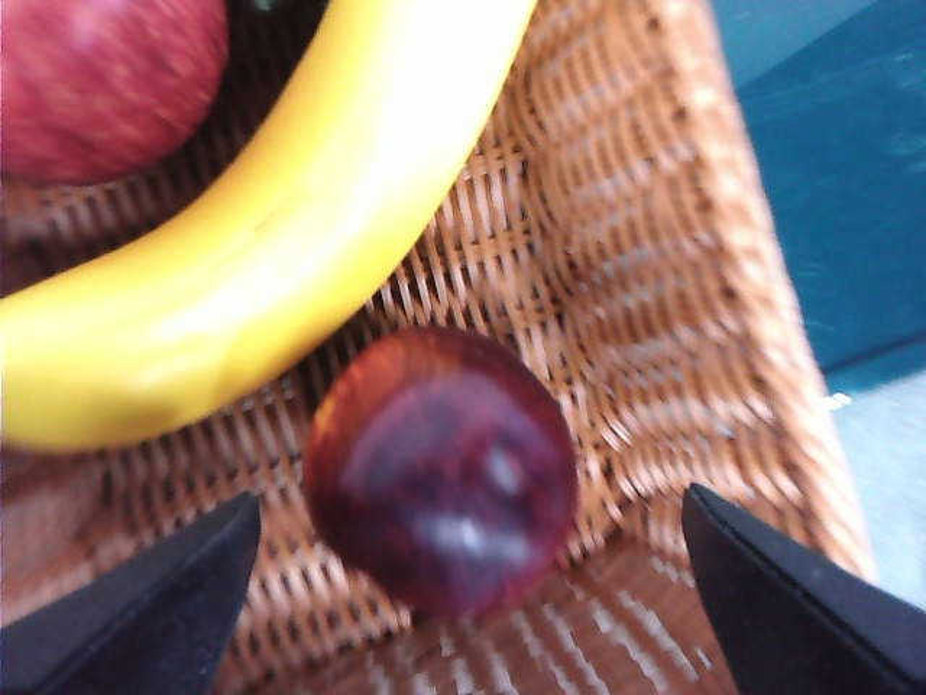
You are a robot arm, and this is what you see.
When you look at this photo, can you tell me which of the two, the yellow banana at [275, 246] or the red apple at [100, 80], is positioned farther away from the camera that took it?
the yellow banana
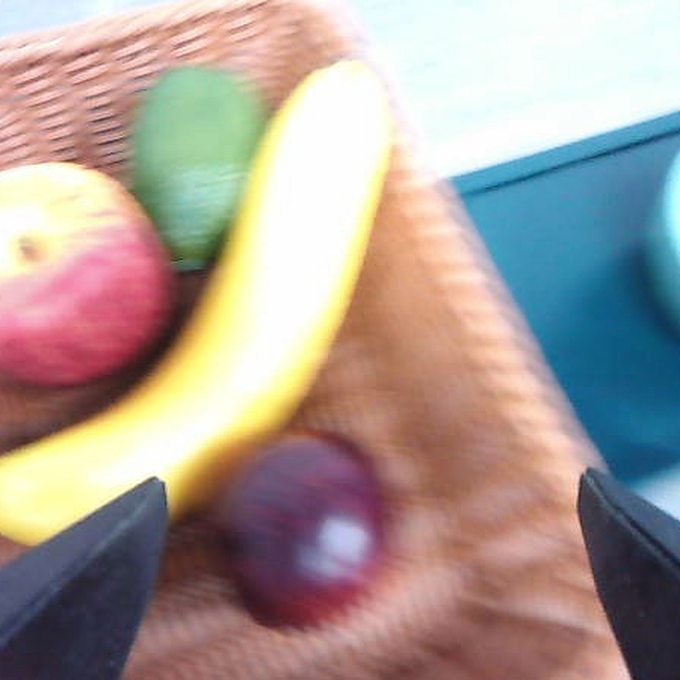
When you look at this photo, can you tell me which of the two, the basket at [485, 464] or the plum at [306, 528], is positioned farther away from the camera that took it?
the basket
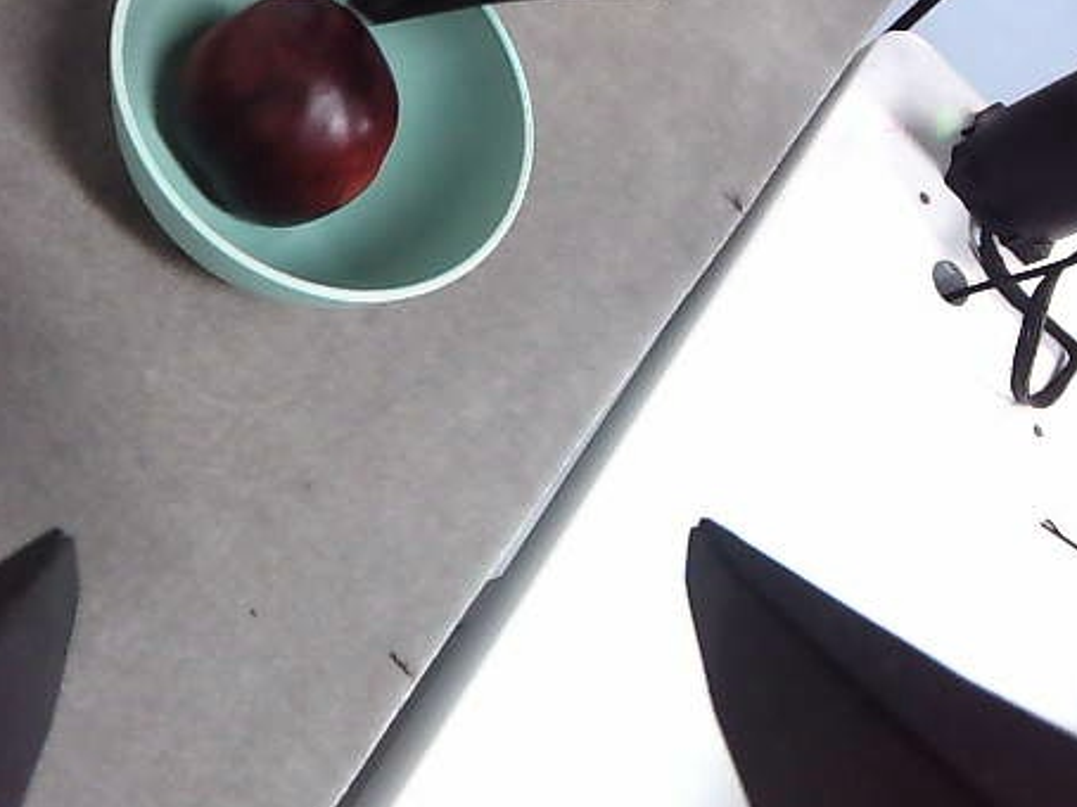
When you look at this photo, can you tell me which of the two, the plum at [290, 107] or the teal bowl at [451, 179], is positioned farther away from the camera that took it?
the teal bowl
